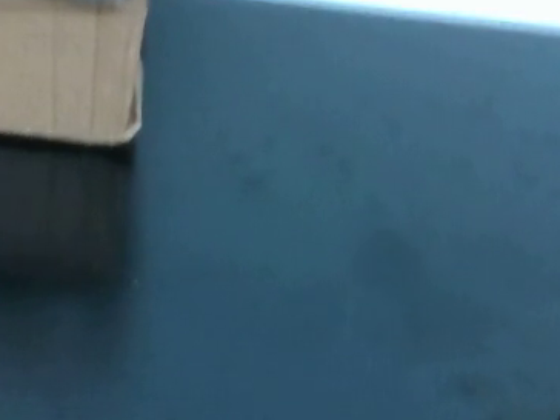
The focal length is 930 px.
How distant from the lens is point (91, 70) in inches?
16.64

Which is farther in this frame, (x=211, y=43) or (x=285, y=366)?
(x=211, y=43)

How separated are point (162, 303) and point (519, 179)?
215 mm

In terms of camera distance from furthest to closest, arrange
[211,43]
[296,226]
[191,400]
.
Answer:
[211,43], [296,226], [191,400]

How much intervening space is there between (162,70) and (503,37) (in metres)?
0.238

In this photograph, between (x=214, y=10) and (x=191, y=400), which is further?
(x=214, y=10)

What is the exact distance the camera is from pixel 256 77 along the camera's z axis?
520 millimetres

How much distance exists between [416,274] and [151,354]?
5.10 inches

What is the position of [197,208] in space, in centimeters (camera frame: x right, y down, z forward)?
(-3.8, -0.1, 42.5)

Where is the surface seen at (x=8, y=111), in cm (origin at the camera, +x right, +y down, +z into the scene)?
(-12.8, -4.6, 43.7)

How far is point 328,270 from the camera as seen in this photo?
0.408 metres

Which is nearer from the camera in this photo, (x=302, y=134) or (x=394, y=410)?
(x=394, y=410)

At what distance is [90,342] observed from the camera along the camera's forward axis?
1.151 ft

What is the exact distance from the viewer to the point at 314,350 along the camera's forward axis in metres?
0.368

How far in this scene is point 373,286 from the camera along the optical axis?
1.326ft

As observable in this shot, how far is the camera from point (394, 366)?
14.50 inches

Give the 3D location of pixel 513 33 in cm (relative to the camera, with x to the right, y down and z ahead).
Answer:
(15.2, -11.6, 62.1)

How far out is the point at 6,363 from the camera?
1.102ft

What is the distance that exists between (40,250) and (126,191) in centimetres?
5.5

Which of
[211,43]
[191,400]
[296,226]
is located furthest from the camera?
[211,43]

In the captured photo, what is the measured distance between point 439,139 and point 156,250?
185 mm

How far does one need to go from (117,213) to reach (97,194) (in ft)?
0.050

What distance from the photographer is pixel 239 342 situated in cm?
36.4
